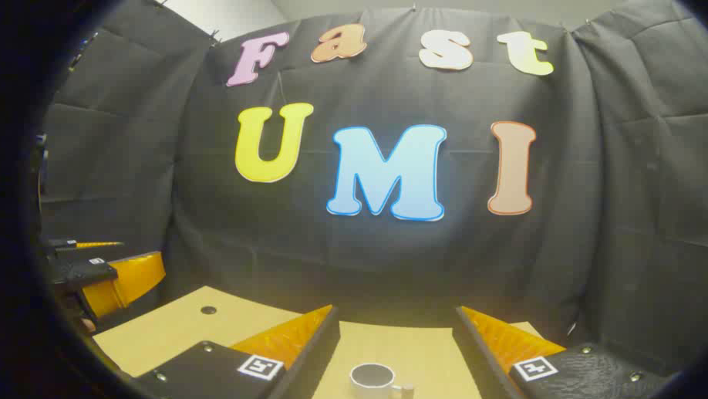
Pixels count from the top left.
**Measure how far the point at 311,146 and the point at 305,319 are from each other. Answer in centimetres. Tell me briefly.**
~79.5 cm

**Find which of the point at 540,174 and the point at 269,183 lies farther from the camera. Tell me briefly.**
The point at 269,183 is farther.

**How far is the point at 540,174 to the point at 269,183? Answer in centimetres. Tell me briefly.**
roughly 94.9 cm

